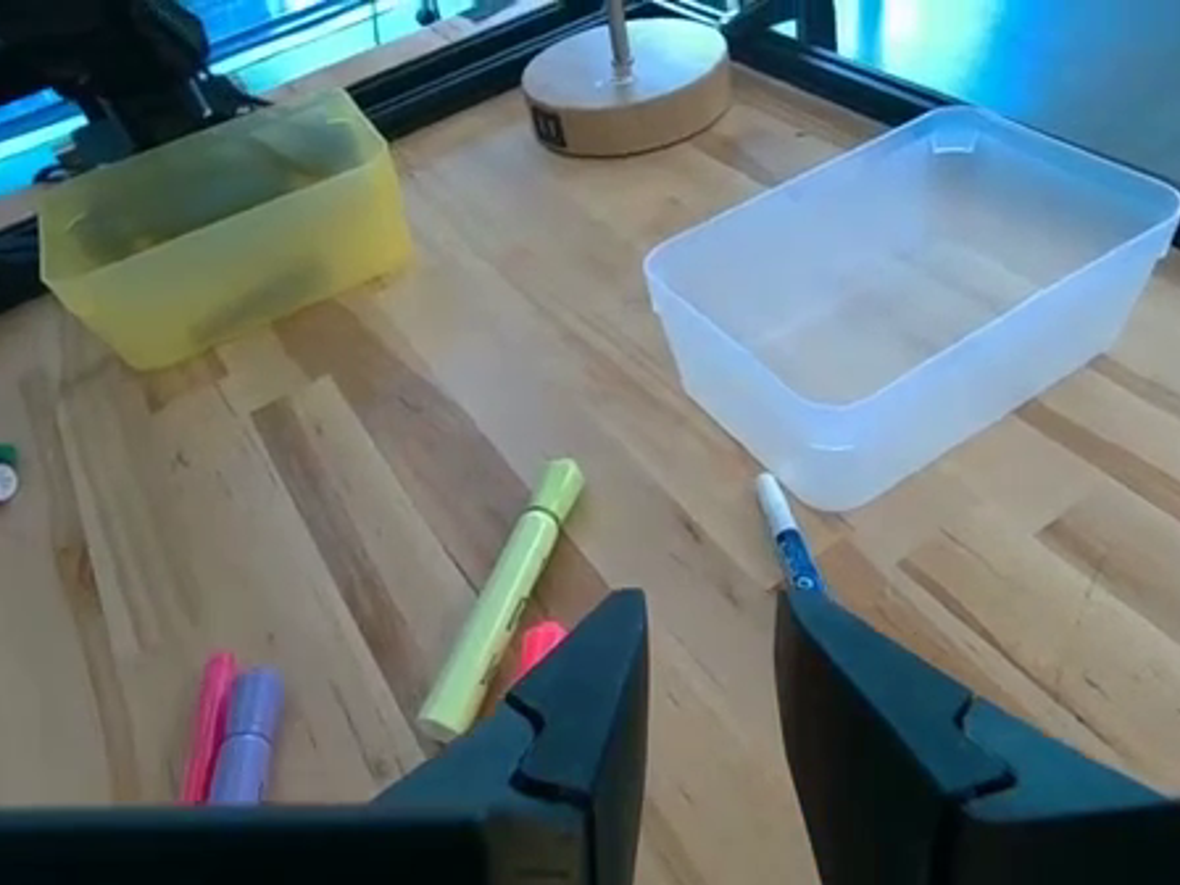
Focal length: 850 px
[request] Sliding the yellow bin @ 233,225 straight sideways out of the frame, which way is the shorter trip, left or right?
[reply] left
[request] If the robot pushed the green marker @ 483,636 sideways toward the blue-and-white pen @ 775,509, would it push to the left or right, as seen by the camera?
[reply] right
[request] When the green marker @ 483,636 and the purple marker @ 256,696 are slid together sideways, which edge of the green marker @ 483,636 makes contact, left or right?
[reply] left
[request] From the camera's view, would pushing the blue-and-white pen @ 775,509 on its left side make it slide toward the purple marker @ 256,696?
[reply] no
